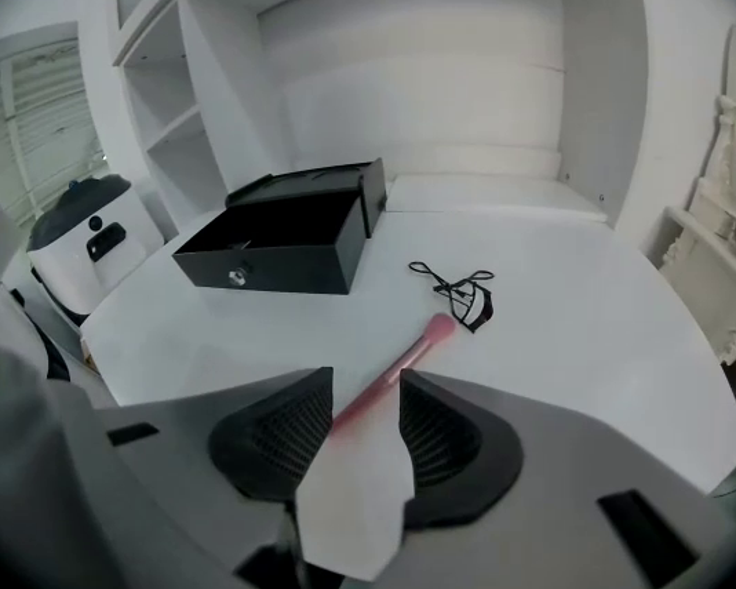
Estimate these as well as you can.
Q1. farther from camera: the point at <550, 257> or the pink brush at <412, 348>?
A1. the point at <550, 257>

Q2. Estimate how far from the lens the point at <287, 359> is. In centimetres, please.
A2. around 16.1 centimetres

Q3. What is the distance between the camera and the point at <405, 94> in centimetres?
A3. around 32.8 centimetres

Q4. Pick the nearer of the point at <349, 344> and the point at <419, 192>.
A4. the point at <349, 344>

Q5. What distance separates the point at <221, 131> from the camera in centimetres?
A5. around 26.8 centimetres

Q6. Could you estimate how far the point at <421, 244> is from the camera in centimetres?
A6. around 24.6 centimetres

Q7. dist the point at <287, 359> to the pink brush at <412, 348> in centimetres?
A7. around 9.9 centimetres

